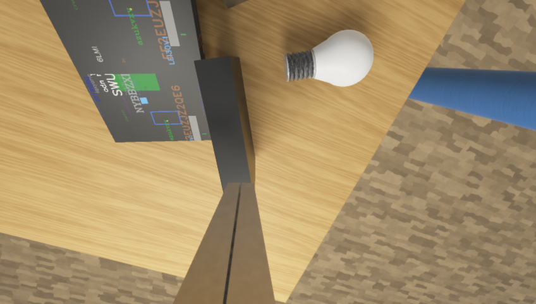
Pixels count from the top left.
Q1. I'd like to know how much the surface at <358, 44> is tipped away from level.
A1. 29 degrees

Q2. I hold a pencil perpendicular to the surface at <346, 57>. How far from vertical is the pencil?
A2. 17 degrees

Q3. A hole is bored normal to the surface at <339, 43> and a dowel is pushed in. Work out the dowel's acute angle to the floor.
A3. 44 degrees

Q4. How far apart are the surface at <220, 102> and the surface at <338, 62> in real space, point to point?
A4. 110 millimeters

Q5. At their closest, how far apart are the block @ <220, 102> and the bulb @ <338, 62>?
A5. 42 millimeters

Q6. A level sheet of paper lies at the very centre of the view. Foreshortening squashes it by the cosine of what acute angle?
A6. 21 degrees

